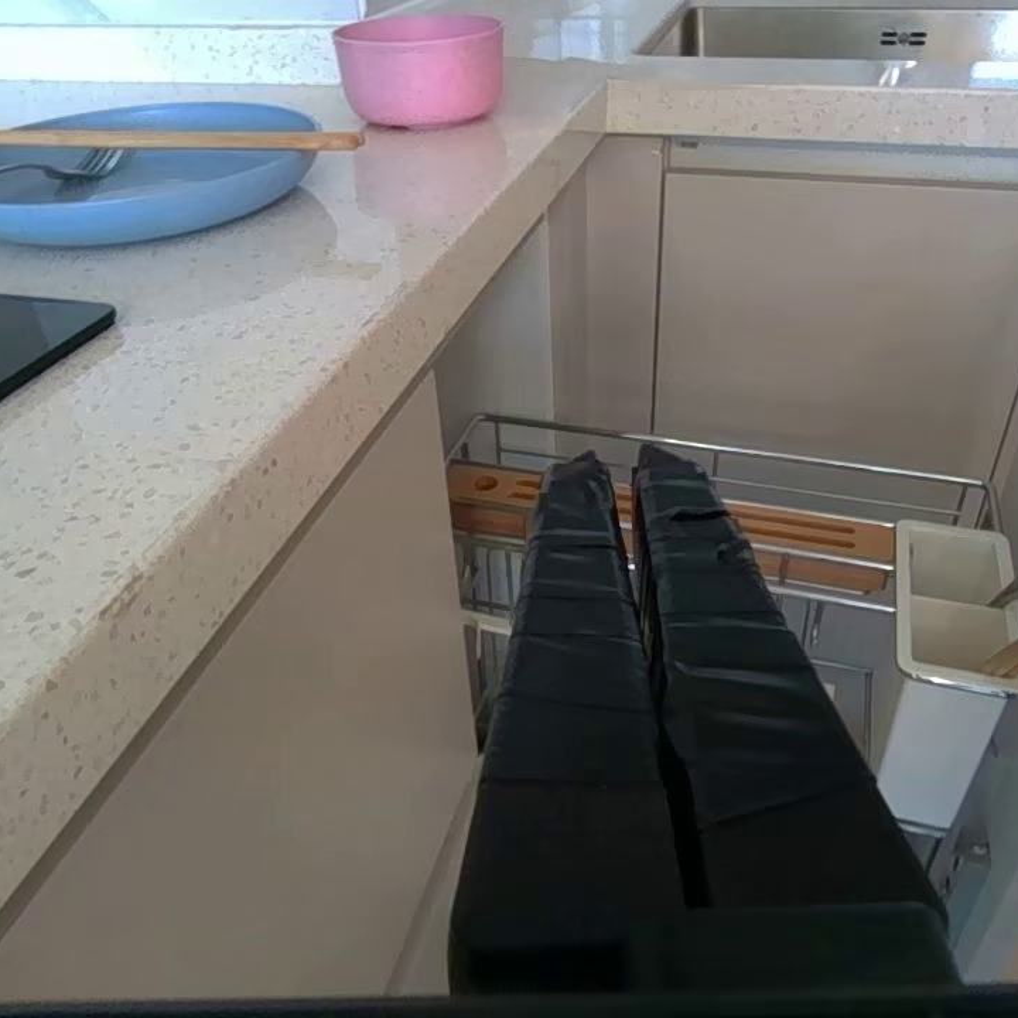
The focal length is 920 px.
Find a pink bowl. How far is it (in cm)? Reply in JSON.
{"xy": [419, 67], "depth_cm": 57.8}
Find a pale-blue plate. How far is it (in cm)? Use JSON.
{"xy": [129, 205], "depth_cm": 42.2}
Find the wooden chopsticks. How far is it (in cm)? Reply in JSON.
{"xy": [150, 140], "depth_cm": 48.0}
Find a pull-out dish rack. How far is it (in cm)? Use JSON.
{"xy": [809, 526], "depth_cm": 69.7}
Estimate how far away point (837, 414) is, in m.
0.84
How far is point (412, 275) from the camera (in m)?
0.40
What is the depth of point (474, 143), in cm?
57.1
